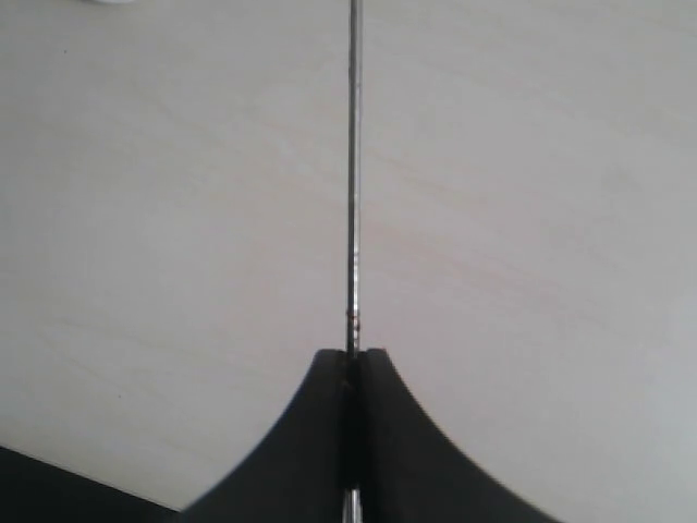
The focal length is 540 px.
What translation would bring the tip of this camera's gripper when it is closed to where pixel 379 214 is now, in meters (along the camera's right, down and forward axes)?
(0.015, -0.047, 0.152)

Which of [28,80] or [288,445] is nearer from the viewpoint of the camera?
[288,445]

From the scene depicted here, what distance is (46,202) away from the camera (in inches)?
10.83

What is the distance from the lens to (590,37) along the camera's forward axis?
0.269 m

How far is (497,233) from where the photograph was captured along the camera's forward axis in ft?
0.891

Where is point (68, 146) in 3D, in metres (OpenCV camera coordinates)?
(-0.141, -0.048, 0.274)

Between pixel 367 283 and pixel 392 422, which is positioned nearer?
pixel 392 422

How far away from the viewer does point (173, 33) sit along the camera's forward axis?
27.2cm

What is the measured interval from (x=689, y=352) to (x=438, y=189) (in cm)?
15.0

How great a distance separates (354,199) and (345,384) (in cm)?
17.8

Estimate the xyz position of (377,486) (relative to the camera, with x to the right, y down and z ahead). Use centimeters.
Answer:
(0.4, 3.2, 7.0)

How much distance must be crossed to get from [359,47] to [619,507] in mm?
266

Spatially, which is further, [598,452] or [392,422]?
[598,452]

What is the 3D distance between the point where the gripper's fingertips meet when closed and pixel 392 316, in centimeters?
15.5

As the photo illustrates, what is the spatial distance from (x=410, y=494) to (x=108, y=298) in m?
0.246

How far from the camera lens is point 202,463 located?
0.276 meters

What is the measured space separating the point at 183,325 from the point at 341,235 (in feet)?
0.304

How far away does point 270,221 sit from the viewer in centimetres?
27.3

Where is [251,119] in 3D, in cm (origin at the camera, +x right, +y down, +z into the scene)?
(-4.8, -6.1, 27.2)

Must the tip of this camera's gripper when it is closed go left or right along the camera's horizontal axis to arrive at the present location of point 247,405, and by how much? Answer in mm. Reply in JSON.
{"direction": "left", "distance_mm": 52}

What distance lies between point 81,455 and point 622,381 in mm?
277

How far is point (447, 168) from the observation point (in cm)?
27.1

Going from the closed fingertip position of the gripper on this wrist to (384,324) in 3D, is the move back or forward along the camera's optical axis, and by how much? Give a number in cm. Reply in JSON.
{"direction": "forward", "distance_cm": 15.3}

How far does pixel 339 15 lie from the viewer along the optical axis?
0.888 ft

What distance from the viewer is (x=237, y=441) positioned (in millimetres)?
276
